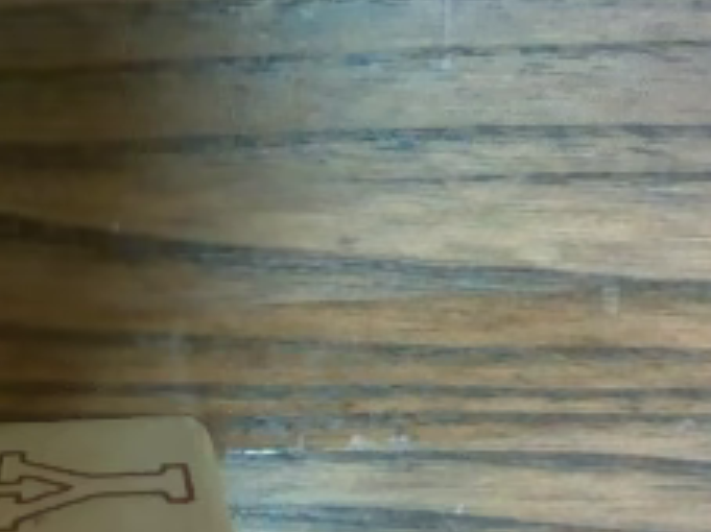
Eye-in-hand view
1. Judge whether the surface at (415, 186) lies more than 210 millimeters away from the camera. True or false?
False.
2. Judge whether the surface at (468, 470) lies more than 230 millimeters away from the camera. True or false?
False.
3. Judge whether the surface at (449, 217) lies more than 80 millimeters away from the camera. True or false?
True.
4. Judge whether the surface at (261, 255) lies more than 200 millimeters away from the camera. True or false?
False.
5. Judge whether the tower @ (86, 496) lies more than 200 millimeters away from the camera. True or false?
False.
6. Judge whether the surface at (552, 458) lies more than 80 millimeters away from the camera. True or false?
True.
